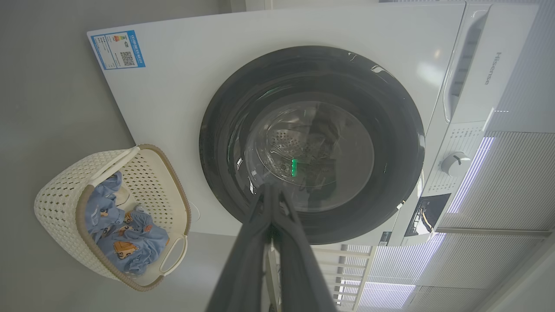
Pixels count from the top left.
- If I poke the left side of the knob at (455, 165), as seen in the image, does it move closer to the printed notice at (116, 44)?
A: no
B: yes
- A
- To crop this photo so the printed notice at (116, 44) is cut out but the knob at (455, 165) stays in, which side should be trimmed: right or left?
A: right
B: left
- B
- When handing tools across in bottom-to-top image order, which of the knob at (455, 165) or the printed notice at (116, 44) passes over last?
A: the knob
B: the printed notice
- B
- If each were laid down on its own shelf, which would need the longer shelf, the basket at (151, 182) or the knob at (455, 165)?
A: the basket
B: the knob
- A
- To photograph it on a seamless paper sweep, which of the basket at (151, 182) or the printed notice at (116, 44) would need the longer sheet?
A: the basket
B: the printed notice
- A
